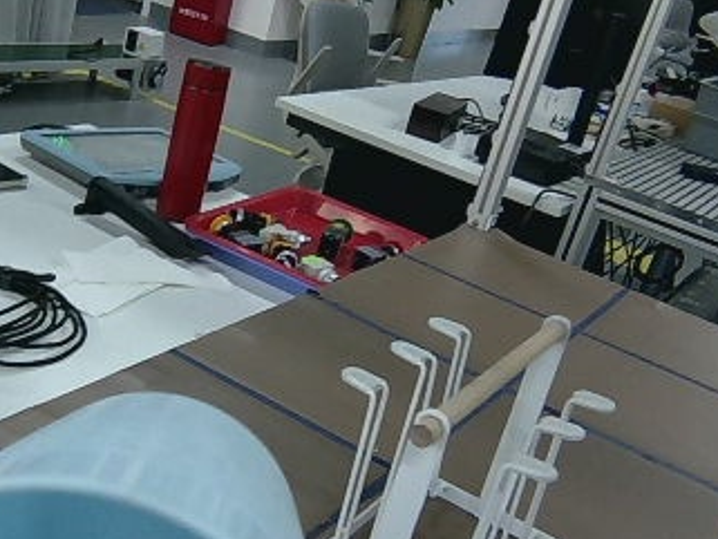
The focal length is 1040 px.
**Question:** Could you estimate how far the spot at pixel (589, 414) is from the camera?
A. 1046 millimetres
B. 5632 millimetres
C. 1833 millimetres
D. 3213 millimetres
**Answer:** A.

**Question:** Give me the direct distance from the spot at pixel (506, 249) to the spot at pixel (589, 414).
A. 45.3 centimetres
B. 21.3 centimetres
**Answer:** A.

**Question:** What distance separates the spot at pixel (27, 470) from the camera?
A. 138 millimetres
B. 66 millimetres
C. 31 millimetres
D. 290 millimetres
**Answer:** A.

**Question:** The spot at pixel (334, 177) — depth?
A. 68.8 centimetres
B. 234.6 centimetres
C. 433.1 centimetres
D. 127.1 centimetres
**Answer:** B.

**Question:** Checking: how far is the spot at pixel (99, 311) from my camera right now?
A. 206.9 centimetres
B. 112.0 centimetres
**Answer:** B.

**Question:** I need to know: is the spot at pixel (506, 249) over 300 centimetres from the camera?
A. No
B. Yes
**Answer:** A.

